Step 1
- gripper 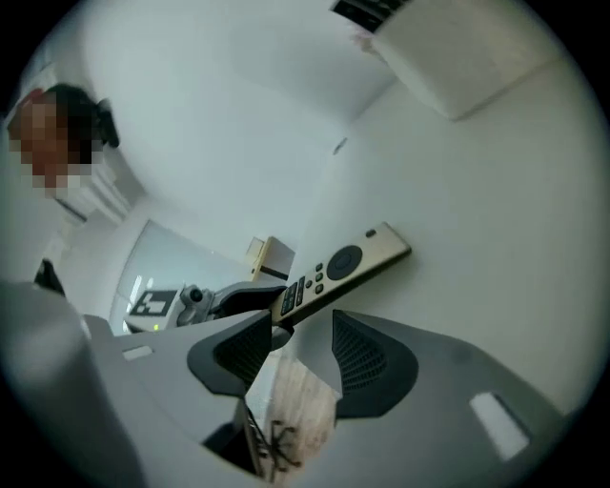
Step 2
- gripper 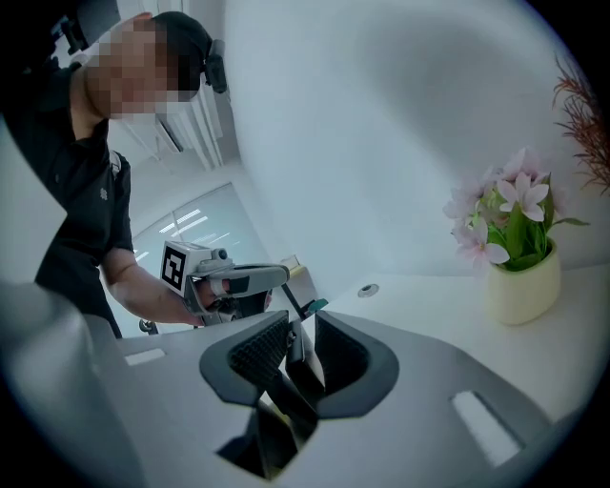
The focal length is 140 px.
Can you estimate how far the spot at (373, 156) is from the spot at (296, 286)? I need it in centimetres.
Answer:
172.7 centimetres
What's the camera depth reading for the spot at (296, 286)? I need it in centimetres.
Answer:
181.9 centimetres
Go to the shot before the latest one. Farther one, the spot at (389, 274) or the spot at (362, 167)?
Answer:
the spot at (362, 167)
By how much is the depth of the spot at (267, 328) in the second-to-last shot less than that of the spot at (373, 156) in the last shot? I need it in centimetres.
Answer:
22.3 centimetres
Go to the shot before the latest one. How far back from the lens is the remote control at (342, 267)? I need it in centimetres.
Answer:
11.2 centimetres
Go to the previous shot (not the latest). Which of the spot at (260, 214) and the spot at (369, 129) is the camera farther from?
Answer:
the spot at (260, 214)
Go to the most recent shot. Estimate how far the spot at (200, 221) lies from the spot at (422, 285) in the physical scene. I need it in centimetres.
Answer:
249.6 centimetres
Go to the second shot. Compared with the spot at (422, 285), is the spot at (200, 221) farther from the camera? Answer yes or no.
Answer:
yes
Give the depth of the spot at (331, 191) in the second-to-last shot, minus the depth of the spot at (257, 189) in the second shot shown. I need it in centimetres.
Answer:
-155.5 centimetres
